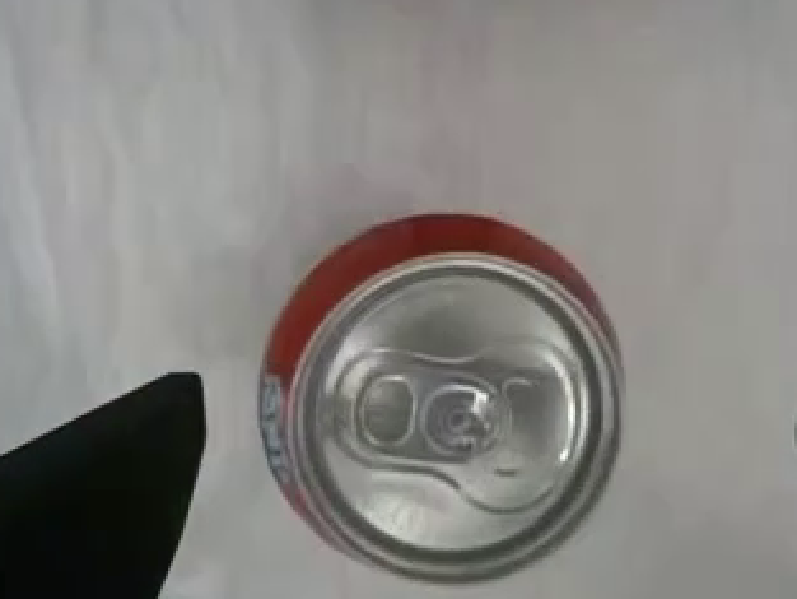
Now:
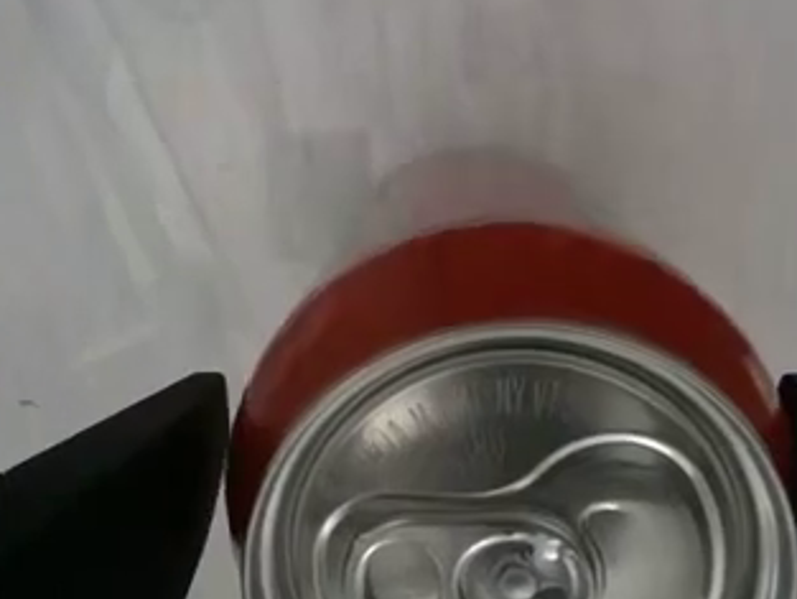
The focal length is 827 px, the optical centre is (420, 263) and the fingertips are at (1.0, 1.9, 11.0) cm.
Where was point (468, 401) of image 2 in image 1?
[441, 303]
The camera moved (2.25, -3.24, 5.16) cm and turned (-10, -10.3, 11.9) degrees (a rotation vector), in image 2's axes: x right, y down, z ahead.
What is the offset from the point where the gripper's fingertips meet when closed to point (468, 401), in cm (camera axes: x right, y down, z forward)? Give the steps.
Match in image 1: (441, 303)
Lens distortion: small
With the camera's turn undone = (441, 303) rotated by (10, 10.3, -11.9) degrees = (585, 137)
Parallax in y = 137 − 401 = -264 px
Pixels from centre = 137 − 263 = -126 px
Depth = (focal length × move down − pixels from centre × move ahead) ÷ parallax = (827 × (-3.24) − (-126) × 5.16) ÷ (-264) = (-2679.48 − (-650.16)) ÷ (-264) = -2029.32 ÷ (-264) = 7.7 cm
Right of the camera = (x − centre x) × depth ÷ focal length = (468 − 420) × 7.7 ÷ 827 = 0.4 cm
Down from the camera = (y − centre y) × depth ÷ focal length = (401 − 263) × 7.7 ÷ 827 = 1.3 cm
Offset = (right, down, depth) − fingertips = (0.4, 1.3, 7.7) − (1.0, 1.9, 11.0) = (-0.6, -0.6, -3.3) cm
Would the fingertips close on that exact spot? maybe
